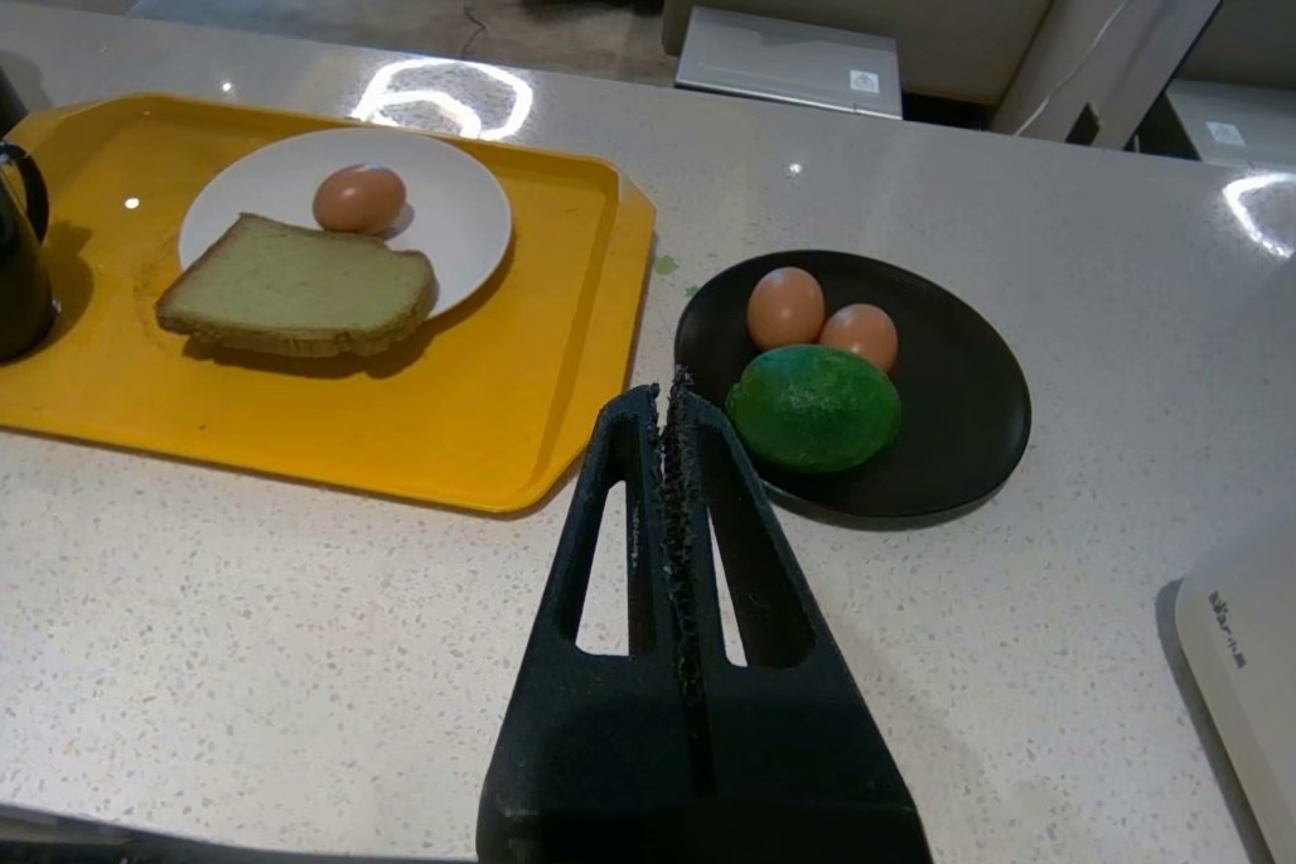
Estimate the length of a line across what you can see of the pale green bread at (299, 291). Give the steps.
Real size ≈ 13.9 cm
Edges: (185, 270), (426, 316)
Apparent size = √((426 - 185)² + (316 - 270)²) = 245 px
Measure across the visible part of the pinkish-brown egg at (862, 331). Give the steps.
Real size ≈ 3.8 cm
Edges: (831, 317), (897, 347)
Apparent size = √((897 - 831)² + (347 - 317)²) = 72 px
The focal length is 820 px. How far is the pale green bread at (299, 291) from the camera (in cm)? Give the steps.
Distance from the camera = focal length · real size / apparent size = 820 · 13.9 / 245 = 46.5 cm
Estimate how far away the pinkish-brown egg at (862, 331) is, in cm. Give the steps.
Distance from the camera = focal length · real size / apparent size = 820 · 3.8 / 72 = 43.3 cm
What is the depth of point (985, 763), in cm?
35.3
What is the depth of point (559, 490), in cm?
41.9
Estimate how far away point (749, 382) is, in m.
0.40
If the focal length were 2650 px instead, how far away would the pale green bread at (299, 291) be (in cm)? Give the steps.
Distance from the camera = focal length · real size / apparent size = 2650 · 13.9 / 245 = 150.3 cm
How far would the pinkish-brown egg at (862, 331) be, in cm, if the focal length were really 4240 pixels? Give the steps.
Distance from the camera = focal length · real size / apparent size = 4240 · 3.8 / 72 = 223.8 cm
